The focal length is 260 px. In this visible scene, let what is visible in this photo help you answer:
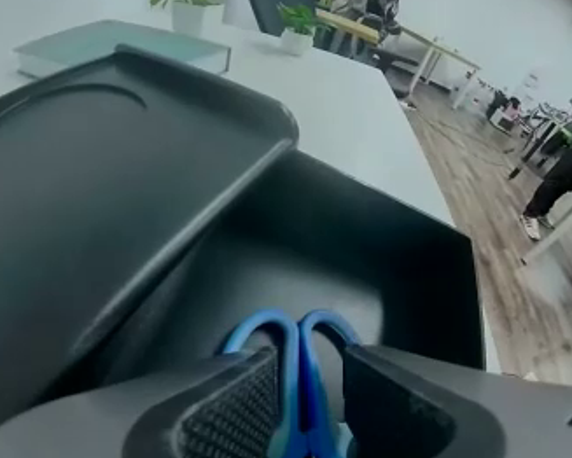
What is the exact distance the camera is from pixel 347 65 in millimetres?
493

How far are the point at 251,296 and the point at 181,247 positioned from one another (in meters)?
0.070

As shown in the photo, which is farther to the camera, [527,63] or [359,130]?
[527,63]

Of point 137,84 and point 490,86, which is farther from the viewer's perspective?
point 490,86

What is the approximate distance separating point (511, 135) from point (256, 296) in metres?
5.485

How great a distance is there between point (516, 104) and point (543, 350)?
4.194 metres

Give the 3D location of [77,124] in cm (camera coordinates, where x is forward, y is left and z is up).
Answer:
(9.5, 9.1, 4.4)

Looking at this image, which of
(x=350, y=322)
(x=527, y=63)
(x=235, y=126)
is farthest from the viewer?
(x=527, y=63)

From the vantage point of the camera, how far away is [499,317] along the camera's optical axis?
110.4 cm

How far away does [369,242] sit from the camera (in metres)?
0.147

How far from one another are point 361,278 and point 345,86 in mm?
363

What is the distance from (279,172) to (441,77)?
4968 mm

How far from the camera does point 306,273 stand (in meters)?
0.153

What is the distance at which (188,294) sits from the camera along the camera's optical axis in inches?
5.08

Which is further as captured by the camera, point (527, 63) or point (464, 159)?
point (527, 63)

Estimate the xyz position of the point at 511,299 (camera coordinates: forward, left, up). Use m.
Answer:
(1.200, -1.299, -0.425)

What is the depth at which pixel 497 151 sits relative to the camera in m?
2.749

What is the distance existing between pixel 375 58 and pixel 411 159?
109.7 cm

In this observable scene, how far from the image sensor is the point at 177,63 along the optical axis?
12.8 centimetres

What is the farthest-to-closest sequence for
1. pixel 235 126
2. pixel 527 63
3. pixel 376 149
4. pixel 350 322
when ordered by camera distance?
pixel 527 63 → pixel 376 149 → pixel 350 322 → pixel 235 126

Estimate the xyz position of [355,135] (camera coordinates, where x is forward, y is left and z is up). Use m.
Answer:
(0.291, -0.081, 0.110)

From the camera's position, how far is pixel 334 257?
0.516 ft

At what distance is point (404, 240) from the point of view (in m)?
0.139
